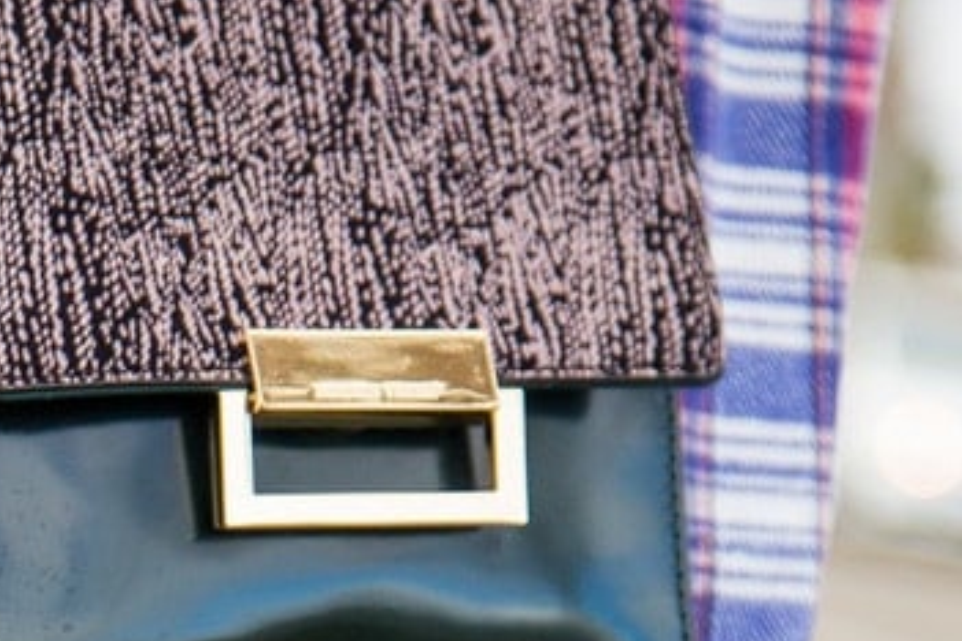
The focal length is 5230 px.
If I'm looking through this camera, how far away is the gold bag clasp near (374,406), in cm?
about 109.9 centimetres

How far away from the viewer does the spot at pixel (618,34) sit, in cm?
about 113.4 centimetres

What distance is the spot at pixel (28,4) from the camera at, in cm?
about 108.6 centimetres

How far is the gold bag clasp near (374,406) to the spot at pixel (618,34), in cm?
about 10.8 centimetres

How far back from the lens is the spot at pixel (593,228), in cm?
about 113.0 centimetres

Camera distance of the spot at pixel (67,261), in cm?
about 108.6 centimetres

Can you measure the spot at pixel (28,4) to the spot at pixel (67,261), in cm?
about 5.4 centimetres

